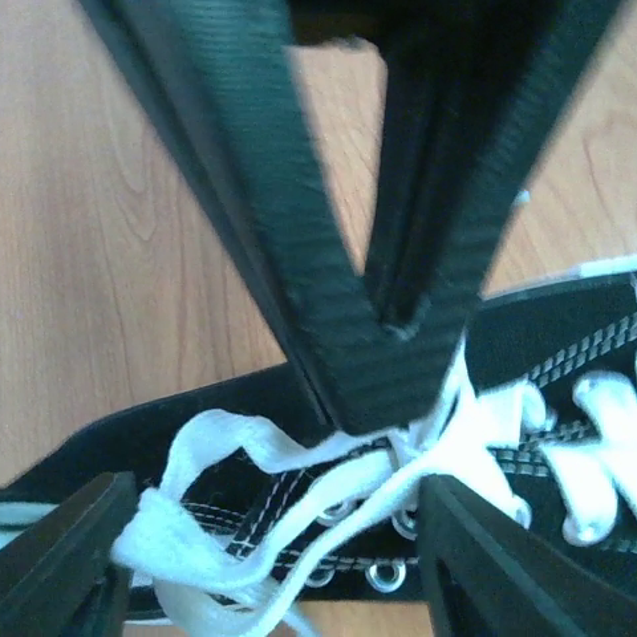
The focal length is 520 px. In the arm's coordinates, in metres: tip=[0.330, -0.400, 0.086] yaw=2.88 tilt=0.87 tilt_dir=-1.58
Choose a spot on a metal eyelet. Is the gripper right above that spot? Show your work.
Metal eyelet: pixel (384, 577)
Going straight down, the gripper lands at: (288, 510)
Offset right in the image ~ 0.015 m
Offset up in the image ~ -0.013 m
Image right, in the arm's axes = (cos(yaw), sin(yaw)) = (cos(2.88), sin(2.88)) = (-0.966, 0.259)
Image up, in the arm's axes = (-sin(yaw), cos(yaw)) = (-0.259, -0.966)
Move = offset right * image right + offset up * image up = 0.015 * (-0.966, 0.259) + (-0.013) * (-0.259, -0.966) = (-0.011, 0.016) m
Target = tip + move = (0.330, -0.400) + (-0.011, 0.016) = (0.319, -0.384) m
Distance to move = sqrt((-0.011)**2 + 0.016**2) = 0.019 m
Lined up (within 0.02 m)? 0.019 < 0.02, so yes
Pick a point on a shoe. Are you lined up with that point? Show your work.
Shoe: pixel (569, 410)
Going straight down, the gripper lands at: (288, 510)
Offset right in the image ~ 0.060 m
Offset up in the image ~ 0.022 m
Image right, in the arm's axes = (cos(yaw), sin(yaw)) = (cos(2.88), sin(2.88)) = (-0.966, 0.259)
Image up, in the arm's axes = (-sin(yaw), cos(yaw)) = (-0.259, -0.966)
Move = offset right * image right + offset up * image up = 0.060 * (-0.966, 0.259) + 0.022 * (-0.259, -0.966) = (-0.064, -0.006) m
Target = tip + move = (0.330, -0.400) + (-0.064, -0.006) = (0.266, -0.406) m
Distance to move = sqrt((-0.064)**2 + (-0.006)**2) = 0.064 m
Lined up (within 0.02 m)? 0.064 >= 0.02, so no
